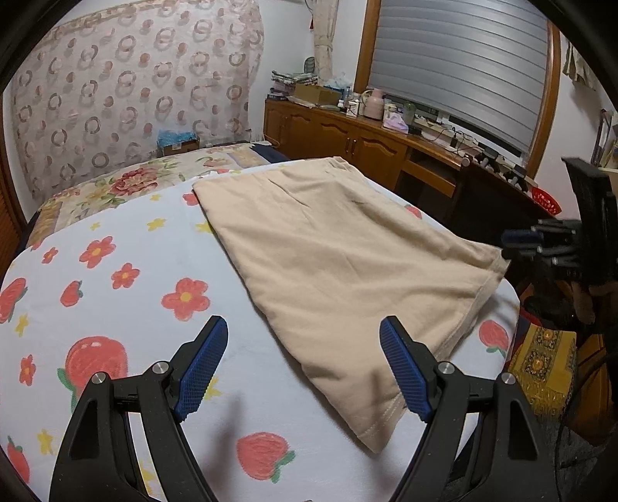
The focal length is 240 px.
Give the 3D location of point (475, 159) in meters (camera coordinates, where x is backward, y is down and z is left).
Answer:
(-1.027, -0.579, -0.998)

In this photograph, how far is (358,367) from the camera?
14.2 cm

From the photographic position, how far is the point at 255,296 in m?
0.19

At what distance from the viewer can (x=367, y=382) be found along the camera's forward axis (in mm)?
133

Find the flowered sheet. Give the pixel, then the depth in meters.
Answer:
(128,270), 0.191 meters

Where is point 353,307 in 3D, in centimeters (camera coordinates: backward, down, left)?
(-18.3, 3.8, -4.0)

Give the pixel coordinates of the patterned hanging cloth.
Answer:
[128, 85]

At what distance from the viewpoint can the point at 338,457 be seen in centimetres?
10.8

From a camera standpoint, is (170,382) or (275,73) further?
(275,73)

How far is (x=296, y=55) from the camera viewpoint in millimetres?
1653

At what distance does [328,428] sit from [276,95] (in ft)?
7.46

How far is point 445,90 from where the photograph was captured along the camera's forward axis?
3.514 ft

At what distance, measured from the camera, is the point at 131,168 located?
969mm

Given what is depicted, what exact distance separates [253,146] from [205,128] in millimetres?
752

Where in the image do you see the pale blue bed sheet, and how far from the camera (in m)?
[128,239], 0.223 m

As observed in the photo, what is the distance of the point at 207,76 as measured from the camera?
1.38m

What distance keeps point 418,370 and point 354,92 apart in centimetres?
207.5

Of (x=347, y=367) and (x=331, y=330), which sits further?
(x=331, y=330)

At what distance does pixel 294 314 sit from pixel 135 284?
0.495 feet
